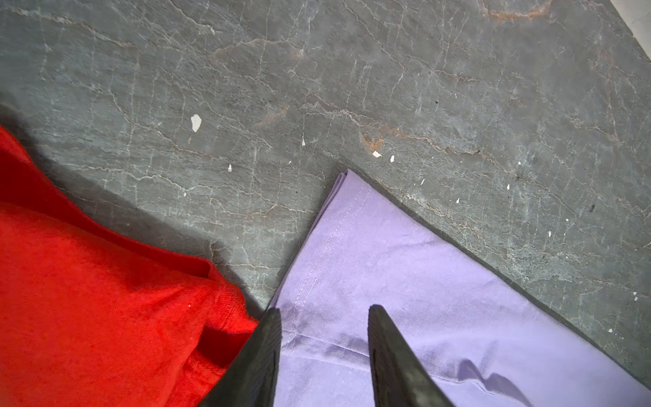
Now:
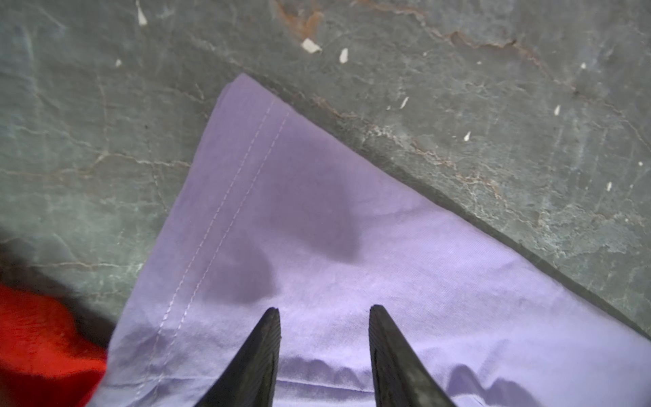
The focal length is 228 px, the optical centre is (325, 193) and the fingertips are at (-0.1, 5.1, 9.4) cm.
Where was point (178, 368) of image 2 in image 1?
[304, 330]
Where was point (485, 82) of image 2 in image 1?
[465, 172]
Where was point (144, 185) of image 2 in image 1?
[290, 222]
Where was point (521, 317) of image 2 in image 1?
[502, 319]
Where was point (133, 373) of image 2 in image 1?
[287, 325]
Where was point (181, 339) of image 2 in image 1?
[304, 313]
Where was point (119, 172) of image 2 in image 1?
[279, 215]
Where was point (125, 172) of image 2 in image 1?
[282, 214]
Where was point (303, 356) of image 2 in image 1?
[363, 338]
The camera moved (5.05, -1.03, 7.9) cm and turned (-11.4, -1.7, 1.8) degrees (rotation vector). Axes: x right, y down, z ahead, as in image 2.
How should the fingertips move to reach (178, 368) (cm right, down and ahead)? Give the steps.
In image 1: (304, 330)
Lens distortion: small
Corrected for the turn = (304, 330) rotated by (11.4, 1.7, -1.8) degrees = (316, 274)
Shift in x = 316 - 178 = 138 px
Pixels from centre = 316 - 325 = -9 px
Depth = (focal length × move right - pixels from centre × move ahead) / shift = (228 × 5.05 - (-9) × 7.9) / 138 = (1151.4 - (-71.1)) / 138 = 1222.5 / 138 = 8.9 cm
Right of the camera ≈ -5.7 cm
Down from the camera ≈ 6.4 cm
From the fingertips = (right, down, depth) - fingertips = (-5.7, 6.4, 8.9) - (-0.1, 5.1, 9.4) = (-5.6, 1.3, -0.5) cm
Between the fingers? no
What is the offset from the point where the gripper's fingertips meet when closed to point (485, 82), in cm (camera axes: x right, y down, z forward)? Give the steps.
In image 1: (465, 172)
Lens distortion: small, but non-square pixels can throw off triangulation
Depth by eye ≈ 11.2 cm
Right of the camera ≈ 7.9 cm
Down from the camera ≈ -5.1 cm
From the fingertips = (right, down, depth) - fingertips = (7.9, -5.1, 11.2) - (-0.1, 5.1, 9.4) = (8.0, -10.2, 1.8) cm
Between the fingers? no
